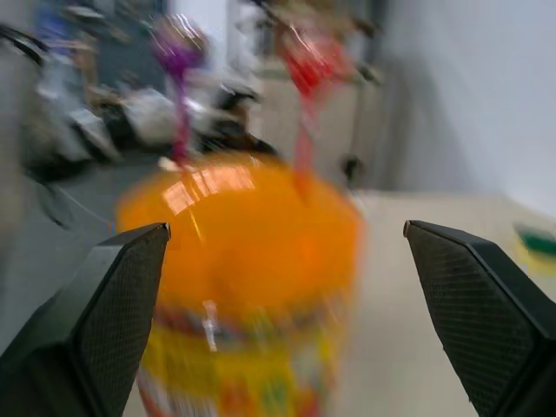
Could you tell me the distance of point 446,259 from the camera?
0.269ft

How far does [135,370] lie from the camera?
76 millimetres

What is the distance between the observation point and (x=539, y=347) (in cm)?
5.6

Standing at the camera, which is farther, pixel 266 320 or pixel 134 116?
pixel 134 116

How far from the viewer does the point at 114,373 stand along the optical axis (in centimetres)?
6.6

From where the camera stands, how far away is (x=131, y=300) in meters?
0.075

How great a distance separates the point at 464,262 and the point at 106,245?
8.0cm

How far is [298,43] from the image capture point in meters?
0.159

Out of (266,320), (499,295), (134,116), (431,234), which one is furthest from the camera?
(134,116)

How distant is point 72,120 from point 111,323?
39.7cm

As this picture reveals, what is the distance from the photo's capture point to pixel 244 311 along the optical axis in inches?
5.99

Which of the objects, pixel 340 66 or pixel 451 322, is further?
pixel 340 66

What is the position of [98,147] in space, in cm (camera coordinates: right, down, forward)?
(-20.5, -7.1, 40.3)

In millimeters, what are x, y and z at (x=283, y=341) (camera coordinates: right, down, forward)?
(5, 62, 159)

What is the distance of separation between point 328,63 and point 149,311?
128mm

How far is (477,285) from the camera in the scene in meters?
0.070

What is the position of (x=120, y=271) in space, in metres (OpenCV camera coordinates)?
(-0.031, 0.013, 0.070)

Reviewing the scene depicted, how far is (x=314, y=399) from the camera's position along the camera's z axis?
187 mm

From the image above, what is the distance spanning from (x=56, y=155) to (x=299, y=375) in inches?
14.26

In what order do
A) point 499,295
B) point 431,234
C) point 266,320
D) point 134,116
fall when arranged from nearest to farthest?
point 499,295 → point 431,234 → point 266,320 → point 134,116

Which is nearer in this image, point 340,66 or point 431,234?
point 431,234

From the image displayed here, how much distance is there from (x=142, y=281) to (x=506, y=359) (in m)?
0.077
